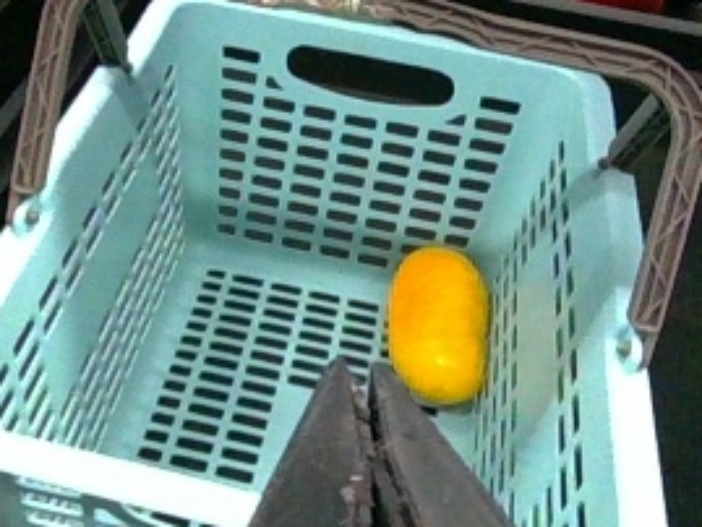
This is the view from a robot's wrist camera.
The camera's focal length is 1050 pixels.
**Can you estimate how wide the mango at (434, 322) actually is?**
It's about 6.3 cm across.

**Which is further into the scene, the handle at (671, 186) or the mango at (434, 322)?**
I'd go with the mango.

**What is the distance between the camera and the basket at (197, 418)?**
The camera is 63.4 cm from the basket at (197, 418).

